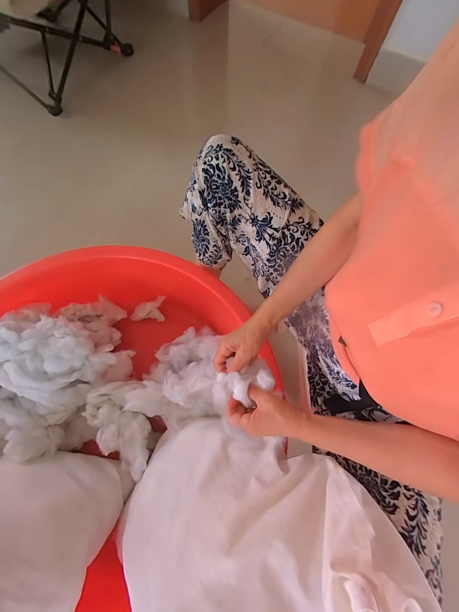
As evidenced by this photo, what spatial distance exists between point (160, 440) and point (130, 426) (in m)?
0.075

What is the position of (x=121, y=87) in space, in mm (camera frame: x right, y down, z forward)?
(-387, -779, 895)

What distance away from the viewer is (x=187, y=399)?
45.8 centimetres

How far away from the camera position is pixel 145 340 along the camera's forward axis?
2.483 feet

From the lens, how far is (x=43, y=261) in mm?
544

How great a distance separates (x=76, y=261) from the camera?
0.571m

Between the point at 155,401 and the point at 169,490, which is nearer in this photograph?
the point at 169,490

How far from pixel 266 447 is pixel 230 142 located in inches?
20.10

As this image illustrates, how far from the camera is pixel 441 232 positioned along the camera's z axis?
175mm

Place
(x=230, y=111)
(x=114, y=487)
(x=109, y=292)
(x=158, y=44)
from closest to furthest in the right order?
(x=114, y=487)
(x=109, y=292)
(x=158, y=44)
(x=230, y=111)

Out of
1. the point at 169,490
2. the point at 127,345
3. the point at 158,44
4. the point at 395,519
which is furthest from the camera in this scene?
the point at 158,44

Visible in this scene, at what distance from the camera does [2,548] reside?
336mm

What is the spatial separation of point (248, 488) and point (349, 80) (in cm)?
182.1

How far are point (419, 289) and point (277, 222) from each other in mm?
272

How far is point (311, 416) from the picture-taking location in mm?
348

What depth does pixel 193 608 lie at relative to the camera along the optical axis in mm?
278

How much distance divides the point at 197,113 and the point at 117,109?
15.59 inches

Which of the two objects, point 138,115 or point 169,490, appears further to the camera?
point 138,115

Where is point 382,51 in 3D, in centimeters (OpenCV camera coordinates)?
(58.1, -96.3, 95.0)

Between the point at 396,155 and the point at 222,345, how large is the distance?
1.039 ft

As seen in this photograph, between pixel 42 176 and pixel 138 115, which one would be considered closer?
pixel 138 115

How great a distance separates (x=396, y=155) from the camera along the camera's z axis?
229 mm

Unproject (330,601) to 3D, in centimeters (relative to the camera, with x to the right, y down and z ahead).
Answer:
(10.2, 29.9, 25.4)
